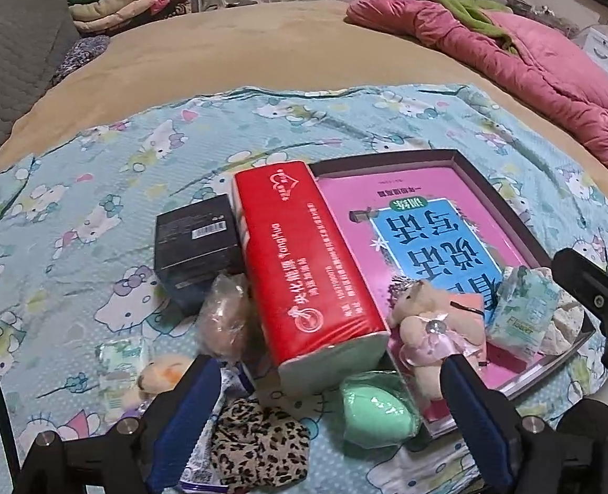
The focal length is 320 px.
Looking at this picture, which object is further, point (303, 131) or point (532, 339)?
point (303, 131)

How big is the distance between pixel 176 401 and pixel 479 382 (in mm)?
97

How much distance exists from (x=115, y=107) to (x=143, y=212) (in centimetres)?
38.6

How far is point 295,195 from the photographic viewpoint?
0.258 m

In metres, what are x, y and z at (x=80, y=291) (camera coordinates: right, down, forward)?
(-0.252, 0.044, 0.296)

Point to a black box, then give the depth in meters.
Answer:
(196, 240), 0.261 meters

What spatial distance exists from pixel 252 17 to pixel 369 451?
1449 mm

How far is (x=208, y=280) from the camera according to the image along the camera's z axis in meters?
0.268

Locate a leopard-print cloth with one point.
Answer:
[258,451]

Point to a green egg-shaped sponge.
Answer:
[373,408]

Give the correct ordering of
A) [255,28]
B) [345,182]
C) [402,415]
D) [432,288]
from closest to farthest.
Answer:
[402,415] → [432,288] → [345,182] → [255,28]

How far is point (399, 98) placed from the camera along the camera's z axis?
564 millimetres

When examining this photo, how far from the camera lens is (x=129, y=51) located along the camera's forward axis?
0.894 metres

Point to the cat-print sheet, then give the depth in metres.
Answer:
(73, 230), 0.355 metres

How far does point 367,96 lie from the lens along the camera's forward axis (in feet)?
1.846

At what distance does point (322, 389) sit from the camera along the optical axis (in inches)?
9.19

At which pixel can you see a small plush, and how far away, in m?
[162, 371], 0.199 m

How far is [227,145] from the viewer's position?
0.459 m

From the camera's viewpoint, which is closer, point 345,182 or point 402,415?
point 402,415

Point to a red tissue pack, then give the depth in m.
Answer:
[310,266], 0.214 m

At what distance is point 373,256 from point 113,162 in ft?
1.400

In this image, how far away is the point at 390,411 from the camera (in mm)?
187

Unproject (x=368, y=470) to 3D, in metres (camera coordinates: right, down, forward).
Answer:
(0.045, 0.166, 0.194)
